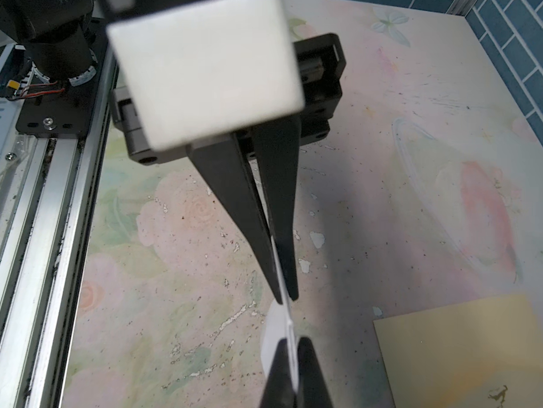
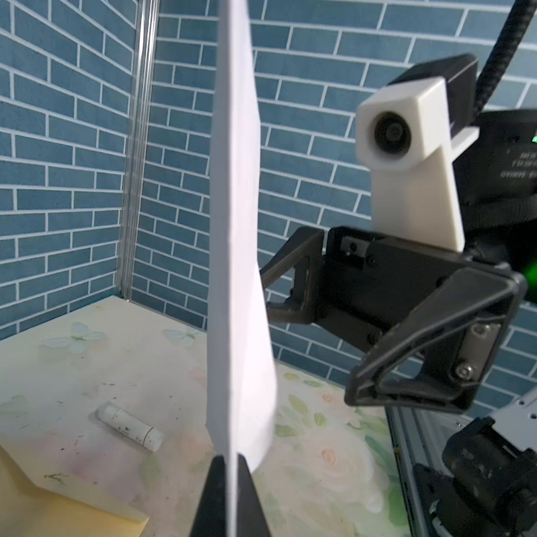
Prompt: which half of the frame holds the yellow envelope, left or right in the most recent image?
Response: Left

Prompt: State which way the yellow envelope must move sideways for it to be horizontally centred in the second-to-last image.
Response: Left

